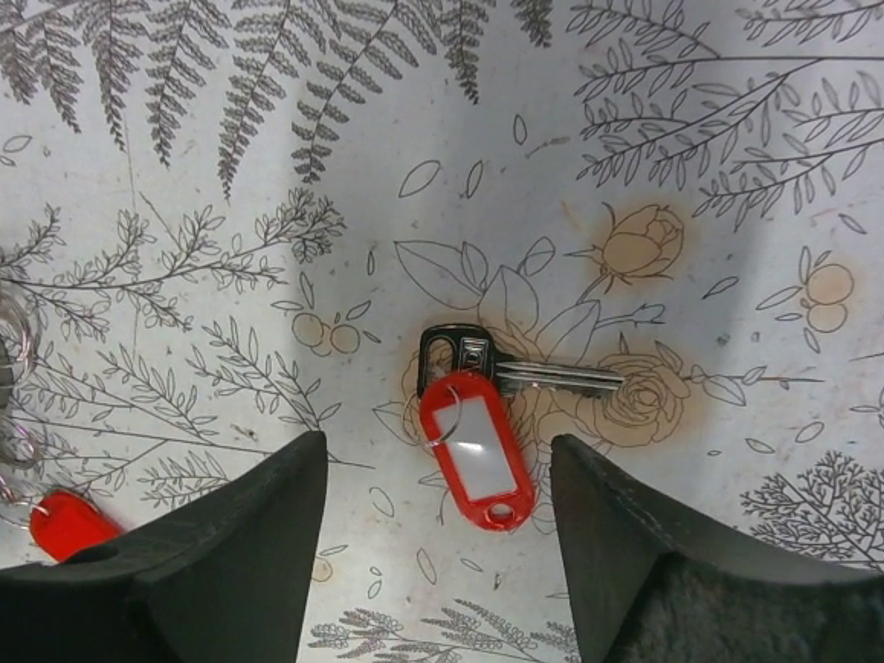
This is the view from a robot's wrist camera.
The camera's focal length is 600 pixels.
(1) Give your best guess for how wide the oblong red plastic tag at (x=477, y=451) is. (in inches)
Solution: 0.8
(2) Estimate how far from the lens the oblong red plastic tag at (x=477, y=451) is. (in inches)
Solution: 6.3
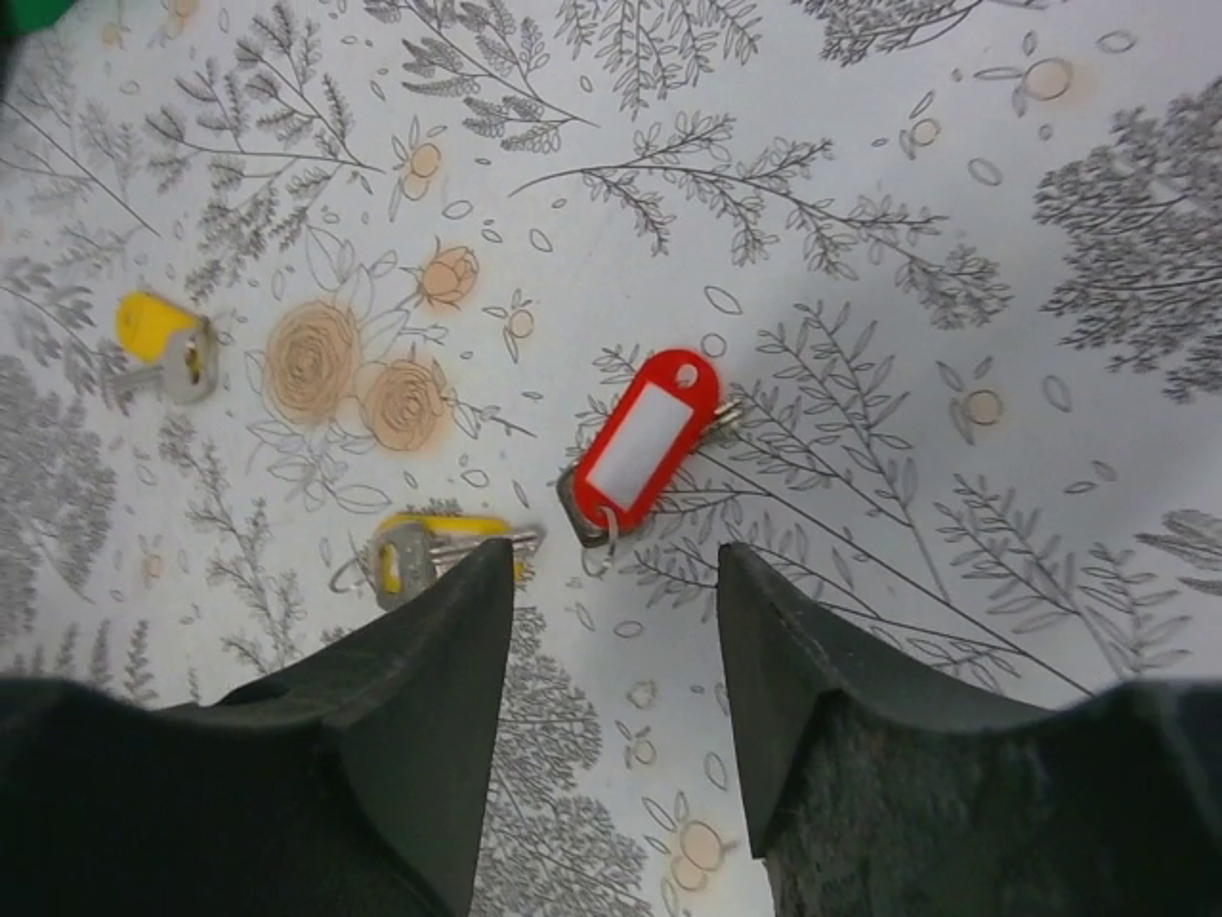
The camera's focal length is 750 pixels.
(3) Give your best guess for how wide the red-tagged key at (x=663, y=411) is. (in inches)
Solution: 0.8
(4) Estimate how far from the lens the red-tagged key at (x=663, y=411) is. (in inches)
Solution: 7.2
